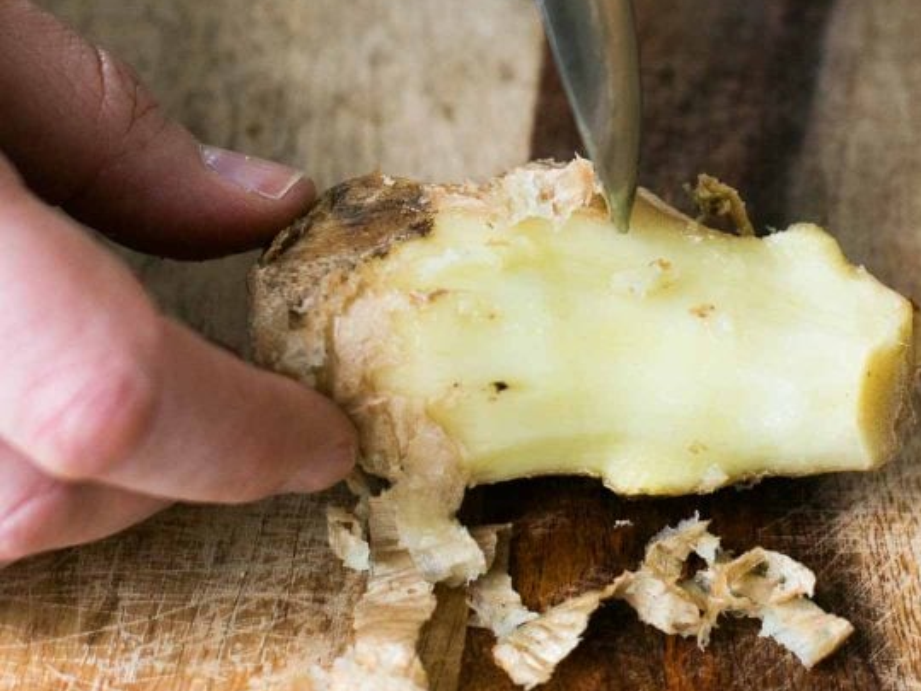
[request] Between the ginger shaving near (x=664, y=604) and the ginger root near (x=579, y=345), how far is it? A rough figure will do.
[reply] Around 3 cm
[request] I'd like the distance from the camera to the ginger root near (x=579, y=345). A rough figure will do.
[reply] Around 30 cm
[request] please estimate depth for the ginger shaving near (x=664, y=604)
A rough figure will do.
[reply] Around 29 cm
[request] Give the true size of the ginger root near (x=579, y=345) along its longest axis. A rough figure will do.
[reply] Around 8 cm
[request] What is the length of the ginger shaving near (x=664, y=604) at its widest or tallest, whichever is longer? A rough figure will do.
[reply] Around 4 cm
